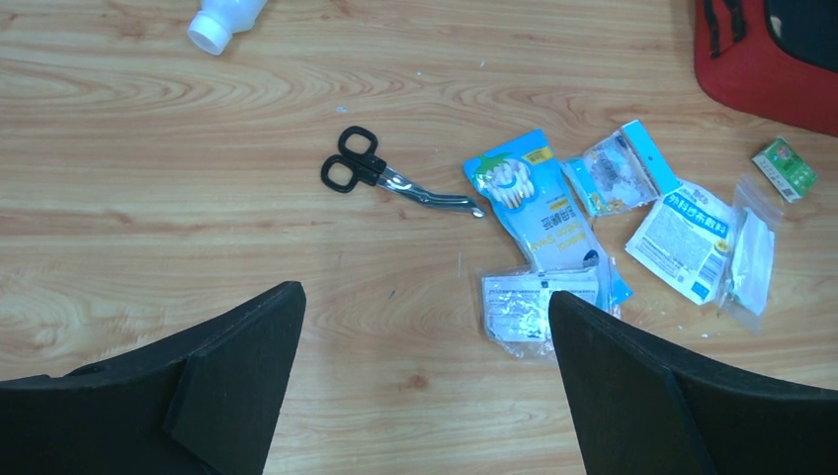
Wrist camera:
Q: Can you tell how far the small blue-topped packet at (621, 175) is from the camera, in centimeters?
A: 39.6
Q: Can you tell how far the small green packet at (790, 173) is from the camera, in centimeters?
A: 42.7
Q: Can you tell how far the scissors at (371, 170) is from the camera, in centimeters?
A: 37.3
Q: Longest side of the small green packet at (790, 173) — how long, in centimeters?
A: 6.1
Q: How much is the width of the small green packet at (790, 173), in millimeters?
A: 37
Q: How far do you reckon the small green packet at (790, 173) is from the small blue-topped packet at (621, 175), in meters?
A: 0.190
